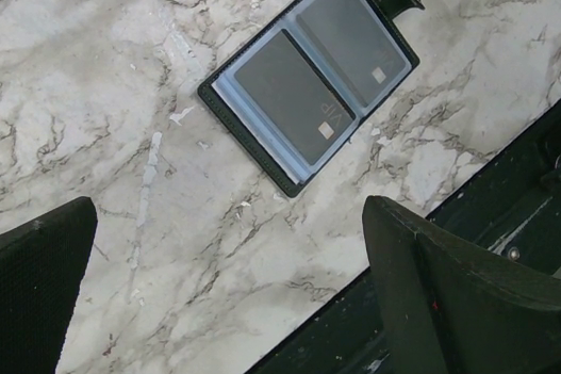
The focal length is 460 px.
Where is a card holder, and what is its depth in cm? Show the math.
Location: (292, 95)
Edge pixels: (279, 15), (368, 115)
Apparent span = sqrt((368 - 279)^2 + (115 - 15)^2) = 134 px
True span ≈ 10.0 cm
Distance = focal length * true span / apparent span = 460 * 10.0 / 134 = 34.3 cm
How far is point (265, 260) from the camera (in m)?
0.331
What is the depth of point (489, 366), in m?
0.075
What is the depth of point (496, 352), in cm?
7.3
